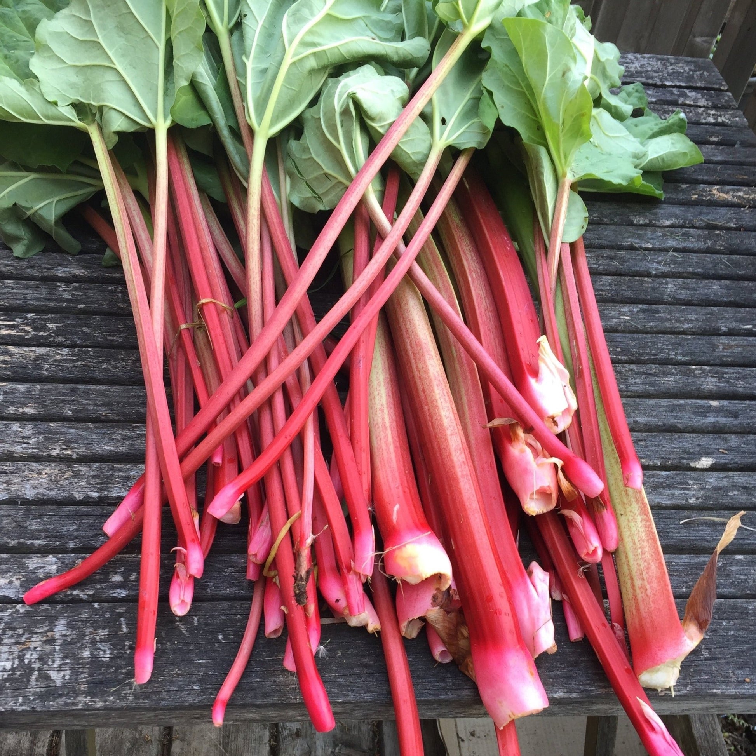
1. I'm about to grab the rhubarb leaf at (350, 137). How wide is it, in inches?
About 5.8 inches.
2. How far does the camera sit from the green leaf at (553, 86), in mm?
About 859 millimeters.
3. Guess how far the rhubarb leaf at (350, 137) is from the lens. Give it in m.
About 0.868 meters.
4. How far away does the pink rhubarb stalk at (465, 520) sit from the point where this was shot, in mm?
About 761 millimeters.
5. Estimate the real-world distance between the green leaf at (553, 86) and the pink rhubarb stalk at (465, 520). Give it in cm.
About 39.8 centimeters.
